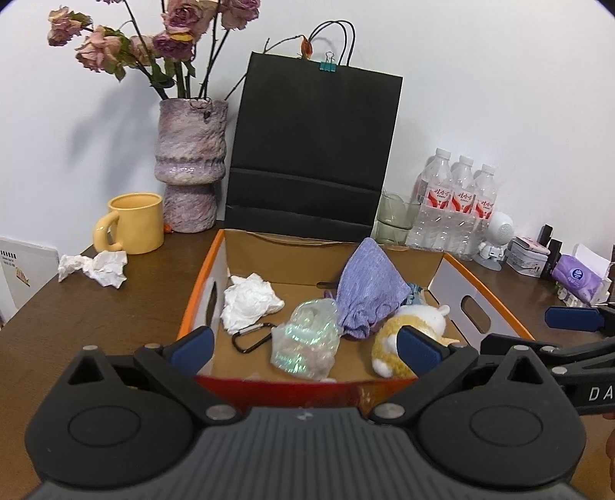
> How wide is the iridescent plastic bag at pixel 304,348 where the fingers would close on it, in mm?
That'd be about 57 mm.
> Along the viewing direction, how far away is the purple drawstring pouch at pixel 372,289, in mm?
Its depth is about 322 mm.
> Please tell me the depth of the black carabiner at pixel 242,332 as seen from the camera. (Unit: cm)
It's about 28.6 cm away.
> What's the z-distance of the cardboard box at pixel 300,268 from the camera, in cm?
The cardboard box at pixel 300,268 sits about 38.5 cm away.
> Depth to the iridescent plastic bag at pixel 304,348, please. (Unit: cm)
Approximately 22.6 cm.
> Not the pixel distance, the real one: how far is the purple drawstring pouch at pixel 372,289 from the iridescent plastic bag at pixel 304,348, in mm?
Just about 129 mm.
